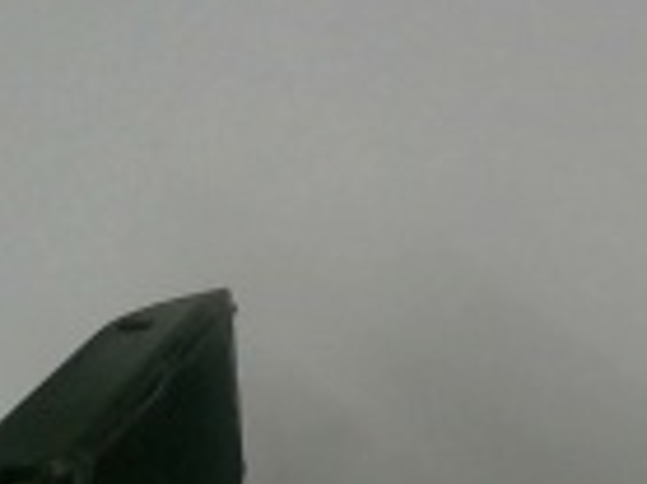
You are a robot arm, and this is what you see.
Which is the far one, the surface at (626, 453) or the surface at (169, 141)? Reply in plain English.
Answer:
Of the surface at (626, 453) and the surface at (169, 141), the camera is farther from the surface at (169, 141).
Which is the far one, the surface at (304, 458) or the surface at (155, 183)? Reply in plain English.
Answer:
Of the surface at (304, 458) and the surface at (155, 183), the camera is farther from the surface at (155, 183).
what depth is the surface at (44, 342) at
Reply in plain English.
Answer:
The surface at (44, 342) sits 6.1 in from the camera.
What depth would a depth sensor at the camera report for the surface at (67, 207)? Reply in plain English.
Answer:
The camera is separated from the surface at (67, 207) by 6.7 in.
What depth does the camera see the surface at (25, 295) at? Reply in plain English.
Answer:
The distance from the camera to the surface at (25, 295) is 6.3 in.
